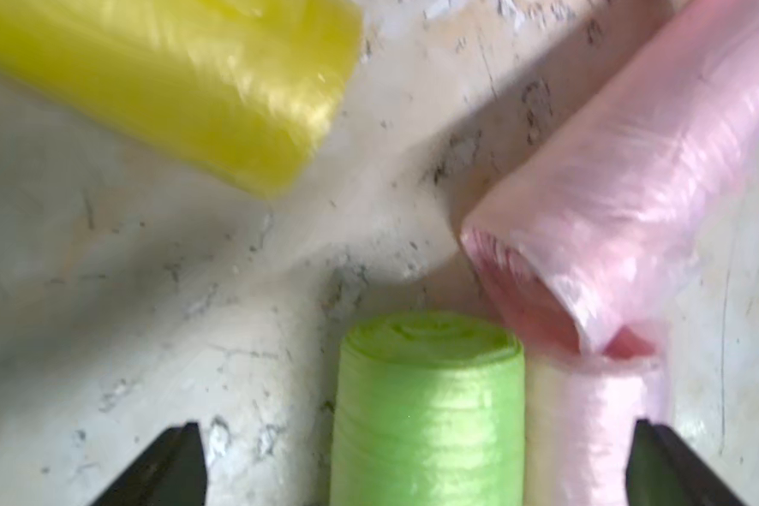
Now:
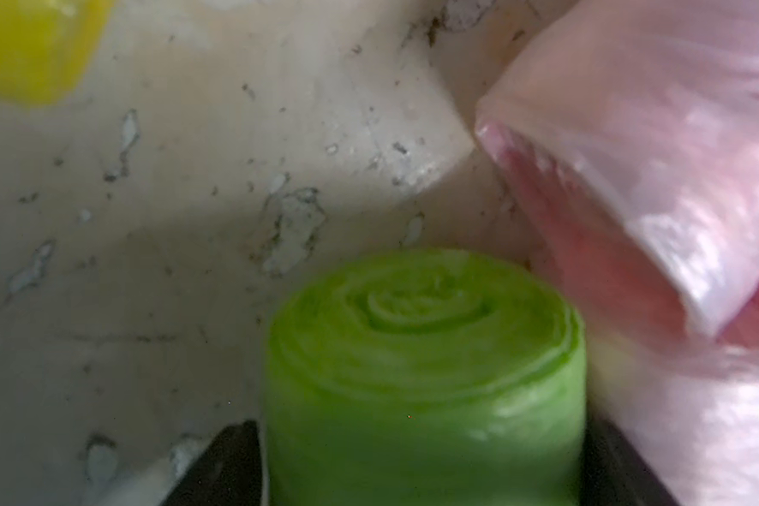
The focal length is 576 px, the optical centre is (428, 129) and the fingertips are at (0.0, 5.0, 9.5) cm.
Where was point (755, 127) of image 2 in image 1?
[608, 233]
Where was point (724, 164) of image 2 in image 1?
[593, 250]
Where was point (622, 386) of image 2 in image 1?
[546, 388]
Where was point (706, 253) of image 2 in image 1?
[586, 298]
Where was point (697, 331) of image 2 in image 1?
[585, 348]
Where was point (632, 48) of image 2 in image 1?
[548, 189]
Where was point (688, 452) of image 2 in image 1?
[582, 423]
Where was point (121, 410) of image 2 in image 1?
[234, 402]
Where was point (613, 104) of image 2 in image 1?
[538, 217]
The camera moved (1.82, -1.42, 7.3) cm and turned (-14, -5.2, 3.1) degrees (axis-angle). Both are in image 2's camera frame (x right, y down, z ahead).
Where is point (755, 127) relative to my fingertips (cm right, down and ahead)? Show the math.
In image 1: (608, 233)
Lens distortion: small
Corrected for the turn = (608, 233) rotated by (14, 5.2, -3.1) degrees = (667, 81)
Shift in x = 667 - 755 = -88 px
Pixels from centre = 667 - 428 = 239 px
Depth = (focal length × move right - pixels from centre × move ahead) / shift = (576 × 1.82 - 239 × 7.3) / (-88) = (1048.32 - 1744.7) / (-88) = -696.38 / (-88) = 7.9 cm
Right of the camera = (x - centre x) × depth / focal length = (755 - 428) × 7.9 / 576 = 4.5 cm
Down from the camera = (y - centre y) × depth / focal length = (127 - 129) × 7.9 / 576 = 0.0 cm
Offset = (right, down, depth) - fingertips = (4.5, 0.0, 7.9) - (0.0, 5.0, 9.5) = (4.5, -5.0, -1.6) cm
Between the fingers? no
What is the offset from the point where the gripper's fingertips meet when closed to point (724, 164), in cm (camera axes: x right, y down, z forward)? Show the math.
In image 1: (593, 250)
Lens distortion: small
Corrected for the turn = (593, 250) rotated by (14, 5.2, -3.1) degrees = (650, 98)
Shift in x = 650 - 724 = -74 px
Pixels from centre = 650 - 428 = 222 px
Depth = (focal length × move right - pixels from centre × move ahead) / shift = (576 × 1.82 - 222 × 7.3) / (-74) = (1048.32 - 1620.6) / (-74) = -572.28 / (-74) = 7.7 cm
Right of the camera = (x - centre x) × depth / focal length = (724 - 428) × 7.7 / 576 = 4.0 cm
Down from the camera = (y - centre y) × depth / focal length = (164 - 129) × 7.7 / 576 = 0.5 cm
Offset = (right, down, depth) - fingertips = (4.0, 0.5, 7.7) - (0.0, 5.0, 9.5) = (4.0, -4.5, -1.8) cm
Between the fingers? no
